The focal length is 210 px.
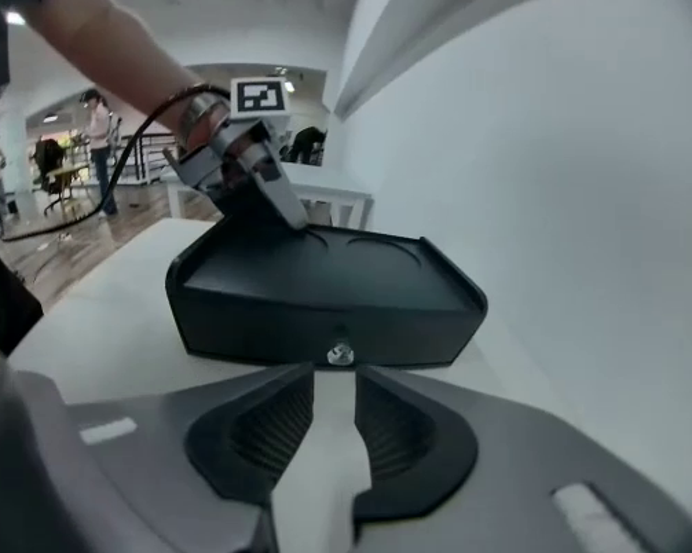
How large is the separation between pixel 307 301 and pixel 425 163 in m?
0.563

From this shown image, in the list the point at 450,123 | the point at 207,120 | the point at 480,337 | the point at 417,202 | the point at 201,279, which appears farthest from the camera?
the point at 417,202

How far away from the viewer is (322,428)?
124 millimetres

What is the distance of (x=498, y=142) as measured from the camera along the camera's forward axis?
10.61 inches

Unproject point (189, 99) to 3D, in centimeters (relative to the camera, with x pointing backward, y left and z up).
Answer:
(-14.9, 17.4, 19.7)

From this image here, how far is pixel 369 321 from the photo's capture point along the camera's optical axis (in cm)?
13.6

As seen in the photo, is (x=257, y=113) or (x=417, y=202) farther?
(x=417, y=202)

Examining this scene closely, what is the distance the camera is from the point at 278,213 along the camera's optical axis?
0.664ft

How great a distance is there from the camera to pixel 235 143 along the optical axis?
0.568ft

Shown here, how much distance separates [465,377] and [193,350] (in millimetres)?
244

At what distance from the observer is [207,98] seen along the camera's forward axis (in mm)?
157

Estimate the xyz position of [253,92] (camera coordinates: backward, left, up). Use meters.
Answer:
(-0.166, 0.098, 0.200)

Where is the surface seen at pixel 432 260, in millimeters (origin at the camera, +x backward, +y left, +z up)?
(-213, -92, 16)

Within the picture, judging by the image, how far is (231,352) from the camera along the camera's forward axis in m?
0.142

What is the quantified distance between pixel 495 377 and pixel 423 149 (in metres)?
0.589

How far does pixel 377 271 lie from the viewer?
0.566 feet

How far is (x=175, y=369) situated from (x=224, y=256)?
10.1cm

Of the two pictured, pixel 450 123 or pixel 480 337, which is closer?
pixel 480 337

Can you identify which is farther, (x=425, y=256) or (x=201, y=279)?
(x=425, y=256)

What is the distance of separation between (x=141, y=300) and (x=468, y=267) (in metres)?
0.489

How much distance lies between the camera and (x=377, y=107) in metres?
1.007

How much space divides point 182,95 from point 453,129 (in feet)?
1.673

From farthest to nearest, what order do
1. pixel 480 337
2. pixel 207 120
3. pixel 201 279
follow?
pixel 480 337, pixel 207 120, pixel 201 279
